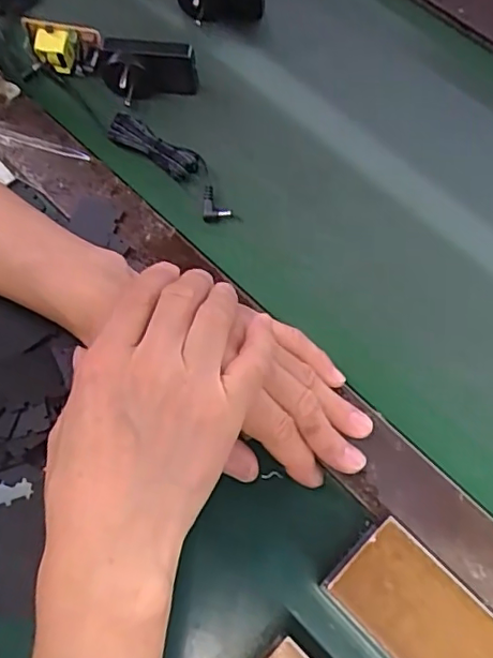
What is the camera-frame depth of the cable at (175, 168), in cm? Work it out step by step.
Edges: (115, 114), (234, 215)
Physical span across the view ≈ 11.6 cm
Span in pixels = √((234 - 115)² + (215 - 114)²) = 156 px
Focal length ≈ 610 px
Distance = focal length × physical span / span in pixels = 610 × 11.6 / 156 = 45.4 cm
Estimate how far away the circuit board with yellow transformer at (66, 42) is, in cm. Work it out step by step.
Edges: (22, 25), (101, 38)
Physical span across the view ≈ 6.3 cm
Span in pixels = √((101 - 22)² + (38 - 25)²) = 80 px
Distance = focal length × physical span / span in pixels = 610 × 6.3 / 80 = 48.0 cm
